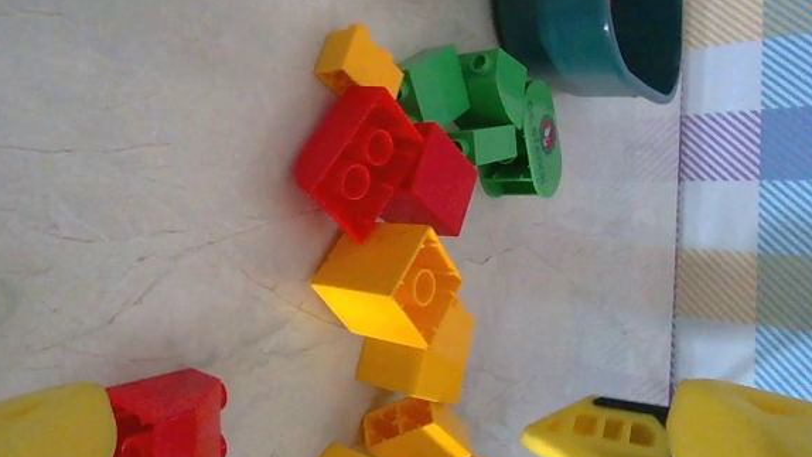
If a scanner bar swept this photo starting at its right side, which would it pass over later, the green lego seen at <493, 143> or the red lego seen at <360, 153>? The red lego.
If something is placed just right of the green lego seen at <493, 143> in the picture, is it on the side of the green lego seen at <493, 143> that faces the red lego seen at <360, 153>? No.
